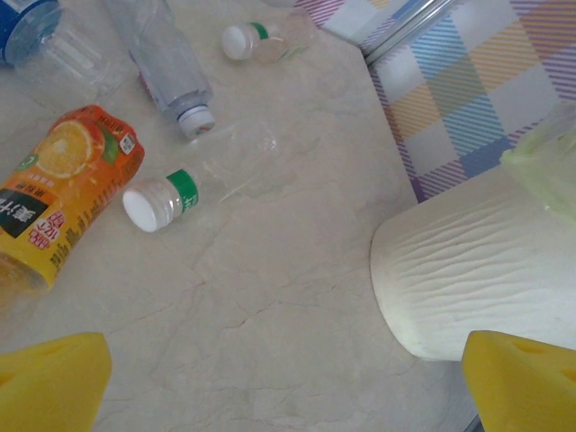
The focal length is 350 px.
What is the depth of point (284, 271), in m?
0.389
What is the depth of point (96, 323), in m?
0.255
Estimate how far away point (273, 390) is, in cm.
32.8
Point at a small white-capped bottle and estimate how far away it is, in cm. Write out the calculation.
Position in the image: (268, 40)
Endpoints: (264, 21), (275, 62)
Apparent size = sqrt((275 - 264)^2 + (62 - 21)^2) = 42 px
Physical size ≈ 5.6 cm
Distance = focal length * physical size / apparent size = 350 * 5.6 / 42 = 46.7 cm
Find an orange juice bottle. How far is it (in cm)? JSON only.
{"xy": [58, 189], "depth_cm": 21.6}
